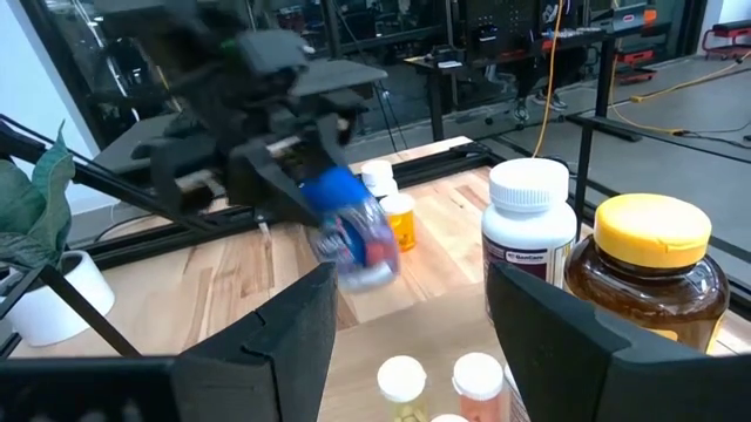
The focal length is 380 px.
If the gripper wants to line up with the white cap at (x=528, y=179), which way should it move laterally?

right

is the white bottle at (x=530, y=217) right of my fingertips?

yes

